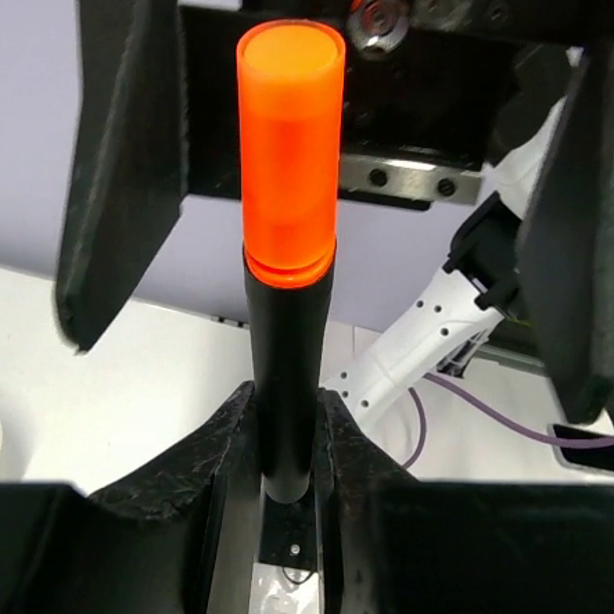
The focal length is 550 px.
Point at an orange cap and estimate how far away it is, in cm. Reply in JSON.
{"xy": [290, 61], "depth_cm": 7.1}
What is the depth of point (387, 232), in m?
0.74
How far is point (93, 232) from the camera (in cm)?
9.5
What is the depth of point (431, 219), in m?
0.73
